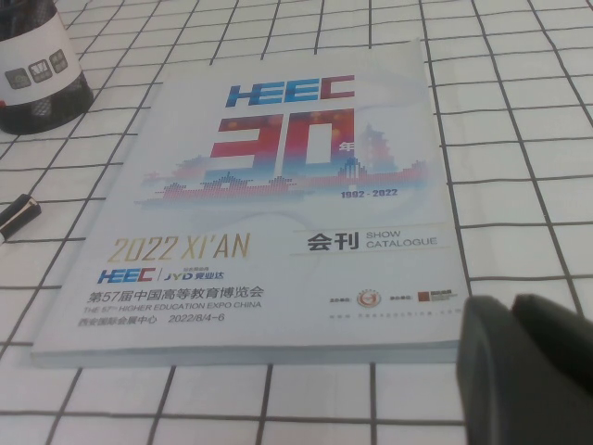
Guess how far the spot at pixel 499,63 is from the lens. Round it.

45 cm

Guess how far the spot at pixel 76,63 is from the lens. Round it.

49 cm

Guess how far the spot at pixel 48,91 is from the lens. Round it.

47 cm

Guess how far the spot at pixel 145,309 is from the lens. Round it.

31 cm

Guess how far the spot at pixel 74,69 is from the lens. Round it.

49 cm

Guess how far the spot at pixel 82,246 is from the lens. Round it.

36 cm

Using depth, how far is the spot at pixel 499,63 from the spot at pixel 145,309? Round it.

33 cm

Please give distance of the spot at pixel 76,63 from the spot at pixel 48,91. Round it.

4 cm

